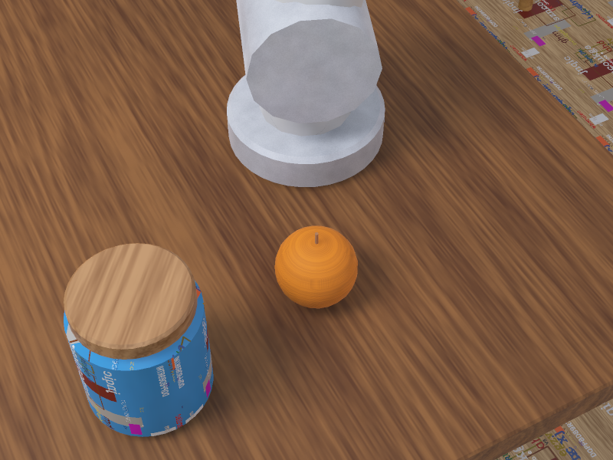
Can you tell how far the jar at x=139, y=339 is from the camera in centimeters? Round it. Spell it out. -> Fifty-nine centimetres.
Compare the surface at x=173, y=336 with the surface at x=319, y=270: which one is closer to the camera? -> The surface at x=173, y=336.
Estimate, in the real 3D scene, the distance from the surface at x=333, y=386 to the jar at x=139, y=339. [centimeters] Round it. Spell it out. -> Sixteen centimetres.
